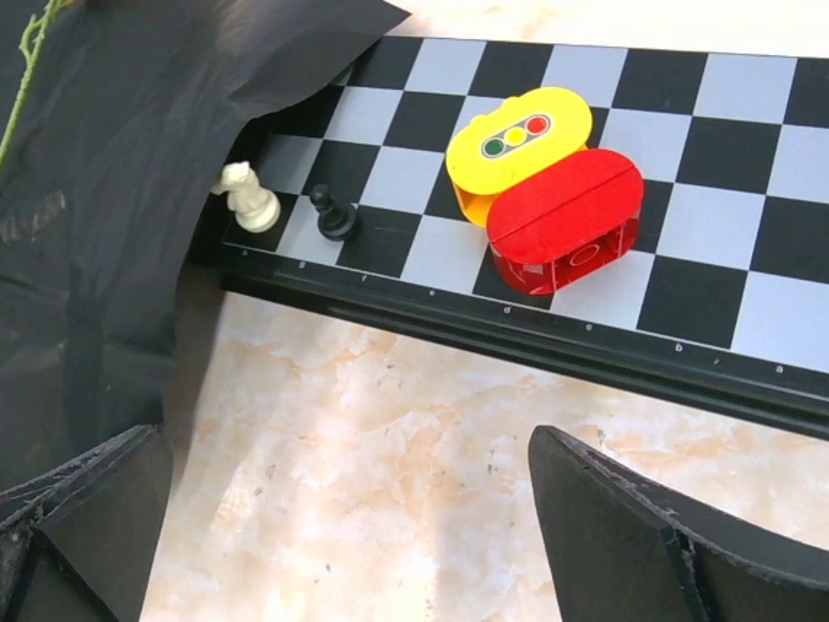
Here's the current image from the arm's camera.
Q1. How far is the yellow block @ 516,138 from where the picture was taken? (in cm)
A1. Depth: 26.8 centimeters.

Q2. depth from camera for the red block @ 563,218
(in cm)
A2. 25.1 centimeters, roughly.

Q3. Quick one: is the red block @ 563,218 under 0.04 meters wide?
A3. No

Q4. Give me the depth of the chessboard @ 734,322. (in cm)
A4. 24.9 centimeters.

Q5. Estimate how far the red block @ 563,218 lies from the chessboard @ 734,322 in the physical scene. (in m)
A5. It's about 0.080 meters.

